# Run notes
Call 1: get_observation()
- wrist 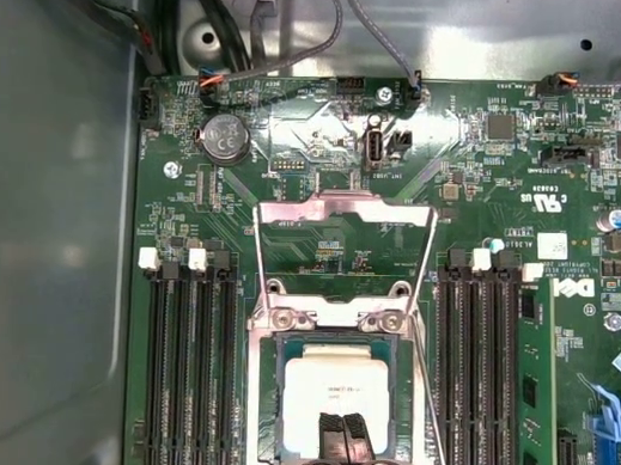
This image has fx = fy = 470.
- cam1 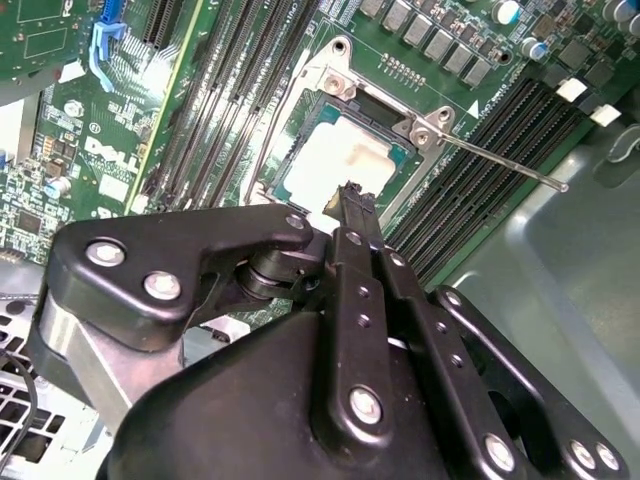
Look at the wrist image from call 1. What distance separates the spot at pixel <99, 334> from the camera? About 18.7 centimeters.
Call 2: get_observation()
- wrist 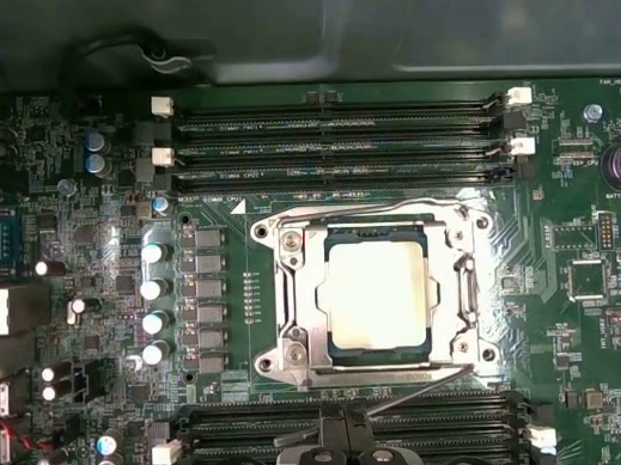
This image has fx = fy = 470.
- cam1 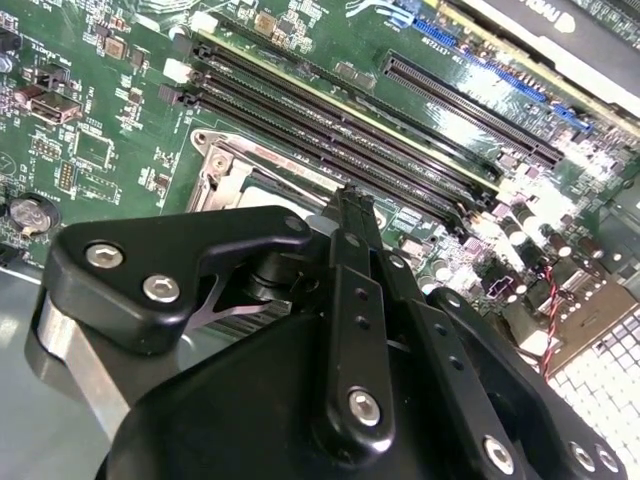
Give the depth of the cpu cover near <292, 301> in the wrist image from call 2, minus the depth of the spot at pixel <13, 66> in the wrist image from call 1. 6.3 centimeters.
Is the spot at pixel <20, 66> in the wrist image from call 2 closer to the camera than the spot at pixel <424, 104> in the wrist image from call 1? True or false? True.
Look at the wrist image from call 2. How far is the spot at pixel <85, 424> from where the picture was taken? About 19.6 centimeters.
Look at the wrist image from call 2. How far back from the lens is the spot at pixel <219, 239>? About 19.3 centimeters.
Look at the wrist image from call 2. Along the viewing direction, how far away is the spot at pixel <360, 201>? About 20.0 centimeters.
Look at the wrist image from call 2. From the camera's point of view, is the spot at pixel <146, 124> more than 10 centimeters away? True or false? True.
